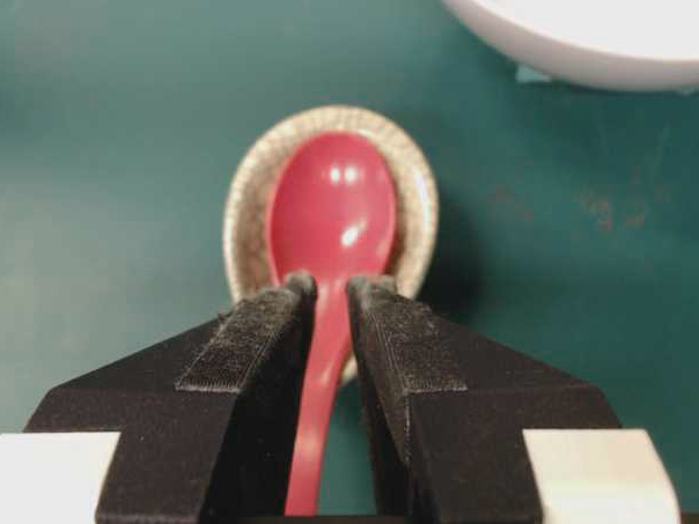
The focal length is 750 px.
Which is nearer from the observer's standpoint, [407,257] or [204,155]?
[407,257]

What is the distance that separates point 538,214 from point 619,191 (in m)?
0.029

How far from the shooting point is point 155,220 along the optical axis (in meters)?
0.257

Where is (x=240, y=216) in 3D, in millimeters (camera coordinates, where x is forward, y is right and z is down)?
(230, -33, -14)

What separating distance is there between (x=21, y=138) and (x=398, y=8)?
5.82 inches

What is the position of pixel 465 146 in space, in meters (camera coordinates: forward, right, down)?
(0.262, 0.040, -0.040)

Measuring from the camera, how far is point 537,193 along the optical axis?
0.254m

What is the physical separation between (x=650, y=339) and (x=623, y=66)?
3.40 inches

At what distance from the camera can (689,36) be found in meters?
0.258

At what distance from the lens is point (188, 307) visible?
0.245 metres

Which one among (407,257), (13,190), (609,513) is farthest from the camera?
(13,190)

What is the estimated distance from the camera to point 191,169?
0.867ft

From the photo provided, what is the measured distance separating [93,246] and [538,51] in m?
0.156

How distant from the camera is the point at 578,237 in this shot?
9.72 inches

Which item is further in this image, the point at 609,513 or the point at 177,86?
the point at 177,86

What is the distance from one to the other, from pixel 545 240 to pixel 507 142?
3.8cm

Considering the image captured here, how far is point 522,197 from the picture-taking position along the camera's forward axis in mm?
253

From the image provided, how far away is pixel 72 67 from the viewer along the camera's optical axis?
0.931 ft

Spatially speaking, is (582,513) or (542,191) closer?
(582,513)

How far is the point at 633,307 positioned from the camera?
0.237 metres

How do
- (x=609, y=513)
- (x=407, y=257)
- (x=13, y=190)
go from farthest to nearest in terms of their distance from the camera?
(x=13, y=190) > (x=407, y=257) > (x=609, y=513)

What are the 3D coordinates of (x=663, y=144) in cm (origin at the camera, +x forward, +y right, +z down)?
(25.8, 10.8, -4.0)

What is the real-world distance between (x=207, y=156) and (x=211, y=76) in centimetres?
3.4
